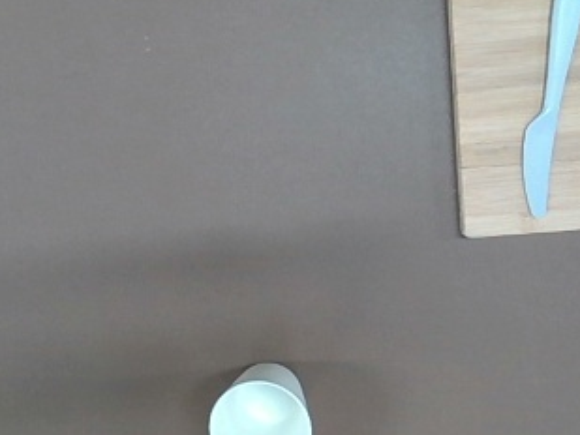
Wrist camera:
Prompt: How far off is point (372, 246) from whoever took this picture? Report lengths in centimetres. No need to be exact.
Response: ~60 centimetres

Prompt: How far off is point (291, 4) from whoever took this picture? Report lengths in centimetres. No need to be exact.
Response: ~58 centimetres

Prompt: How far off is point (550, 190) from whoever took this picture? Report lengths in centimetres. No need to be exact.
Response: ~58 centimetres

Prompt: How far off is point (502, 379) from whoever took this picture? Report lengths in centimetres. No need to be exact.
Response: ~60 centimetres

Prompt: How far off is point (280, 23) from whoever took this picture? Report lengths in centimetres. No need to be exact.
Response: ~58 centimetres

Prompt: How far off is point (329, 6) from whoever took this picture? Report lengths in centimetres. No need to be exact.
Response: ~58 centimetres

